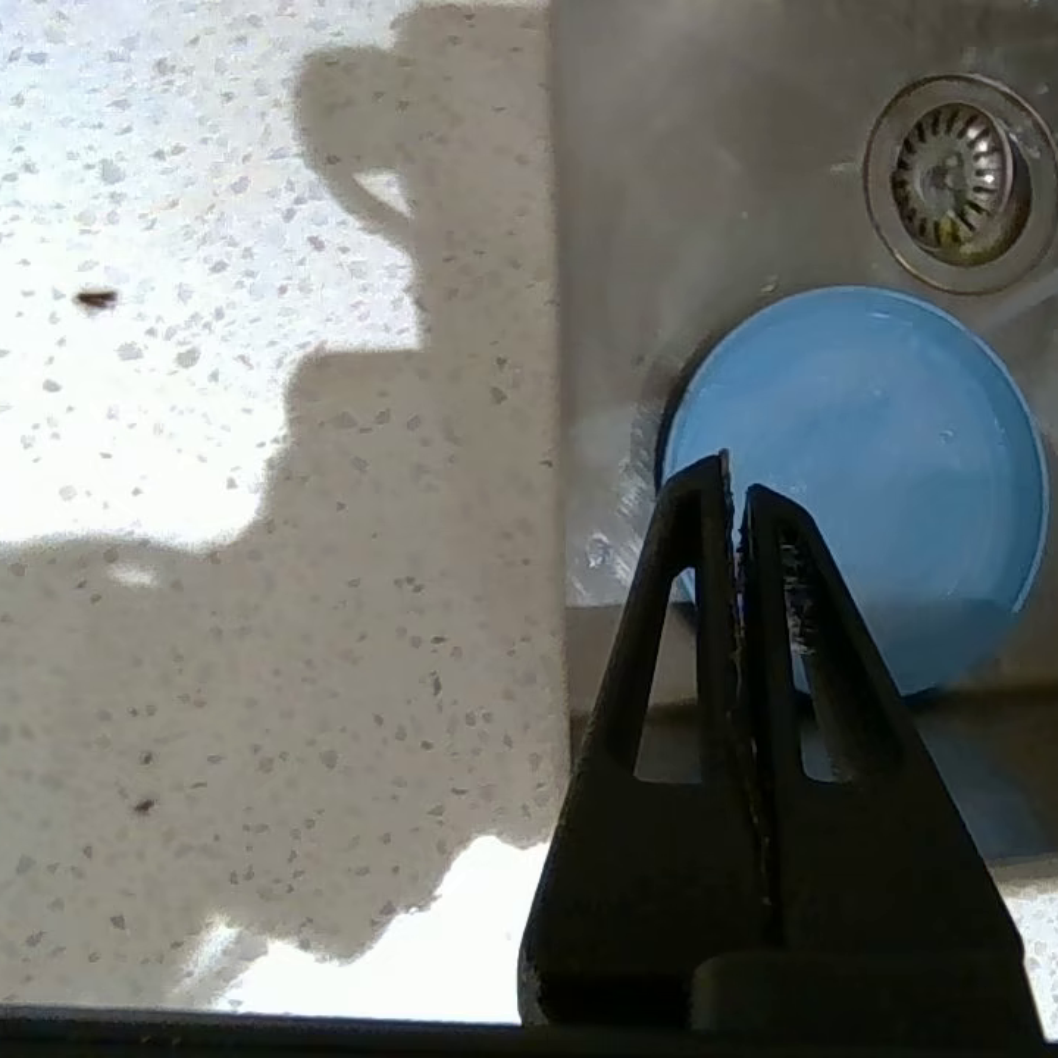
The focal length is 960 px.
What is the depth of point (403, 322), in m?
0.23
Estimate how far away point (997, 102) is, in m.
0.51
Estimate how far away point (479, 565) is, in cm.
23.1
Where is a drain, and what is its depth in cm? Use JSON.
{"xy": [960, 152], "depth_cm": 51.3}
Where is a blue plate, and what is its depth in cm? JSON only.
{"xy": [855, 398], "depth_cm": 47.2}
